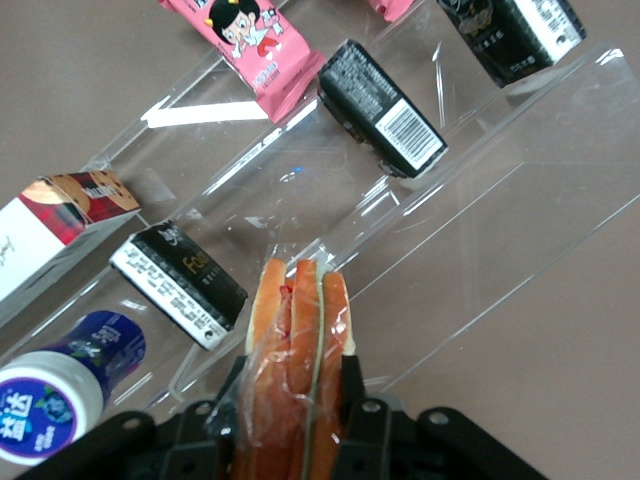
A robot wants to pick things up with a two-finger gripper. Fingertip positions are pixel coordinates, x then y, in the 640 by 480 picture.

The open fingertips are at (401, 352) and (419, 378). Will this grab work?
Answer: Yes

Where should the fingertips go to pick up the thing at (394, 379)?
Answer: [[406, 344], [425, 370]]

